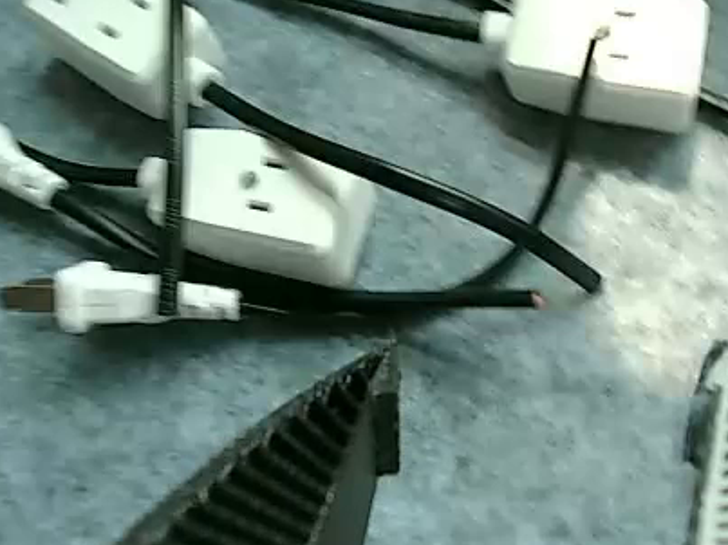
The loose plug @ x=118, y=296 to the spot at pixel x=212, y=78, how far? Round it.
6 centimetres
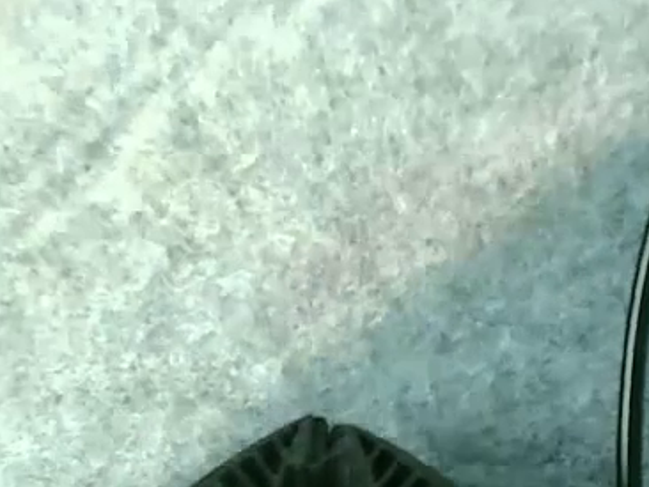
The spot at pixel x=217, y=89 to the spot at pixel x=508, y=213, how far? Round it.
5 centimetres
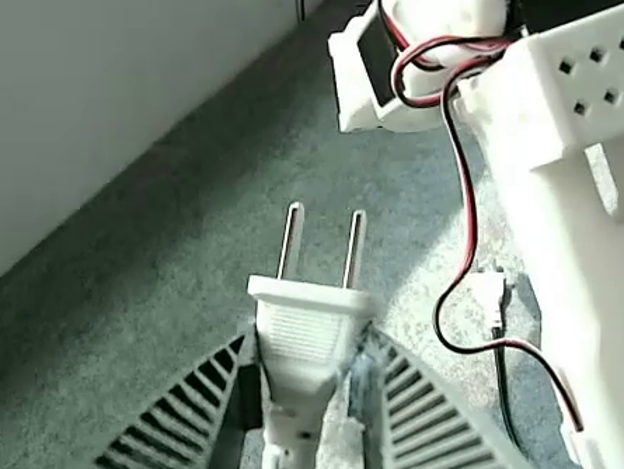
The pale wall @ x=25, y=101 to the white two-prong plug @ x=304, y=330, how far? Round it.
41 centimetres
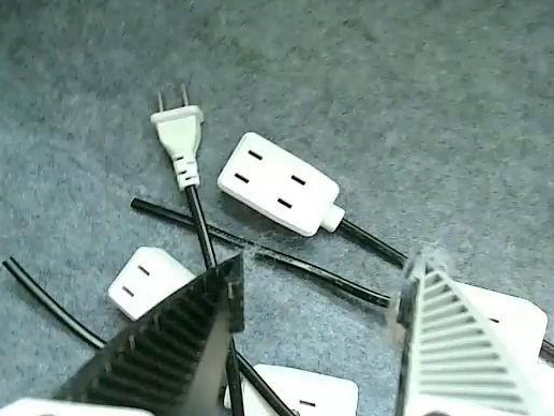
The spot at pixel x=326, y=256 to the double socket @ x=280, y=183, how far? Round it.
4 centimetres
